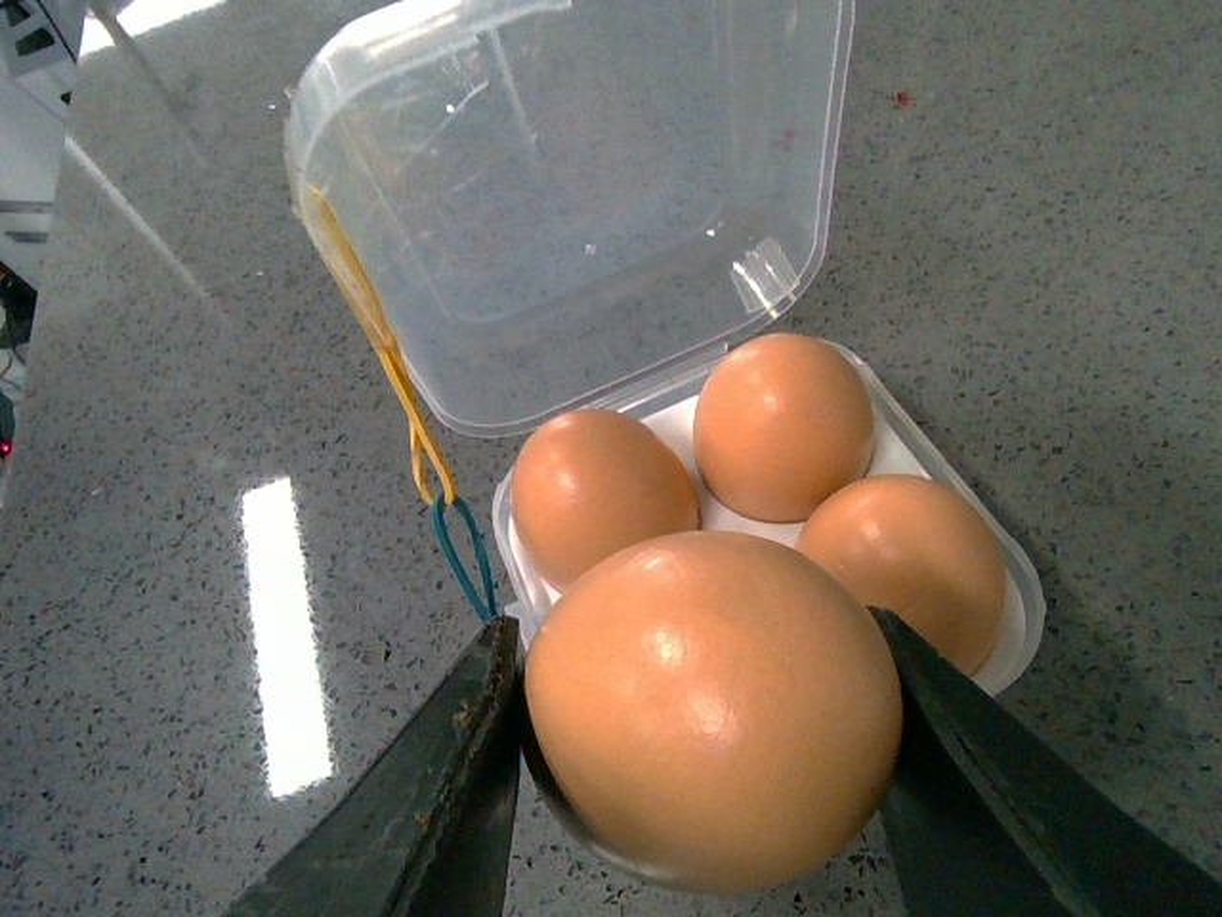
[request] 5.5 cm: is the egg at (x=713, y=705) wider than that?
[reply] no
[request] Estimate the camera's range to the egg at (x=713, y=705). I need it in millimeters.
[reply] 75
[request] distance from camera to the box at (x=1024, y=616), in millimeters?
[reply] 143
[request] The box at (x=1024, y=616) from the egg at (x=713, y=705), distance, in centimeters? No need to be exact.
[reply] 10
